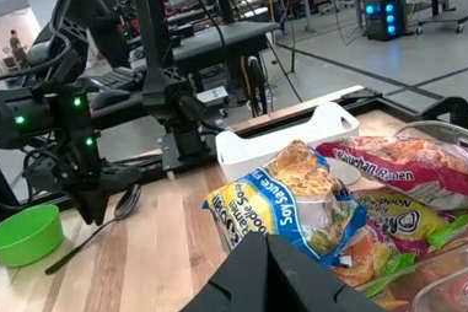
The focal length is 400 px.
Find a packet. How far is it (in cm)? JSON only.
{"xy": [451, 176], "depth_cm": 27.9}
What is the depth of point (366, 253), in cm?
29.3
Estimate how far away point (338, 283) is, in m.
0.074
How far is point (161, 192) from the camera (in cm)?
70.1
